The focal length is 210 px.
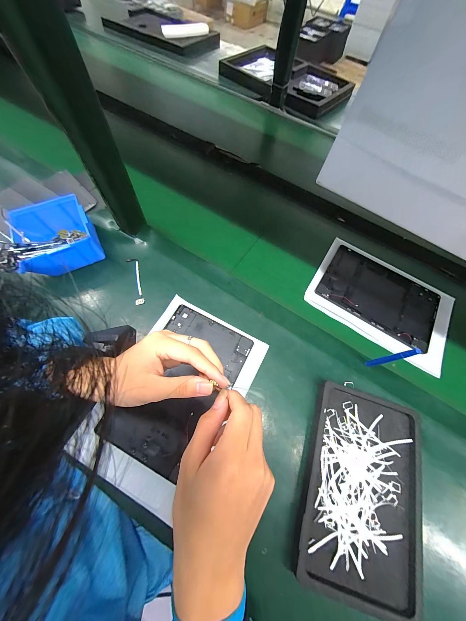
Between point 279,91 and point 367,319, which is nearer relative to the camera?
point 367,319

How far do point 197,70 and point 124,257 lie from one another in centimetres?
85.6

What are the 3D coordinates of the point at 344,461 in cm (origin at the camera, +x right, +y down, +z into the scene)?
(16.4, 22.1, 30.4)

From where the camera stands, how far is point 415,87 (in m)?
0.30

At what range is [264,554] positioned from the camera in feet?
0.89

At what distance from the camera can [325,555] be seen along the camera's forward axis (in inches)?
10.48

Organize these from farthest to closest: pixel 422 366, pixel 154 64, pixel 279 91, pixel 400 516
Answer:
pixel 154 64 → pixel 279 91 → pixel 422 366 → pixel 400 516

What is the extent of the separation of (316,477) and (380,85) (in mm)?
593

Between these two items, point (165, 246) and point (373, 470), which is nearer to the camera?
point (373, 470)

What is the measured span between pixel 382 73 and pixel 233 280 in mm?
384

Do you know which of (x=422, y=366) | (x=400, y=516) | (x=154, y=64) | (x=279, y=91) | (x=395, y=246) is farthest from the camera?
(x=154, y=64)

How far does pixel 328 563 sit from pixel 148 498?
0.806ft

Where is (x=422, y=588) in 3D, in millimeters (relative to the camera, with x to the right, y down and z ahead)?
(234, 345, 258)

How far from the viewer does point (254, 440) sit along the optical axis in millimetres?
184

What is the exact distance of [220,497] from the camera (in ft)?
0.52

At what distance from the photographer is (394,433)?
0.32 m

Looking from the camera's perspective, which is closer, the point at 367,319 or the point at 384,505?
the point at 384,505

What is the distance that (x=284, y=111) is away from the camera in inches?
27.35

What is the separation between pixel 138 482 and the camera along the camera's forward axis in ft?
0.95

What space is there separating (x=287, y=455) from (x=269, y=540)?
10.1cm

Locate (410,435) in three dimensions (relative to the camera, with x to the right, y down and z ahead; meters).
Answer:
(0.276, 0.195, 0.323)

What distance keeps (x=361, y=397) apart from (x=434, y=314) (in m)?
0.27

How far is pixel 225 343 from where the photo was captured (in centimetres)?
37.4
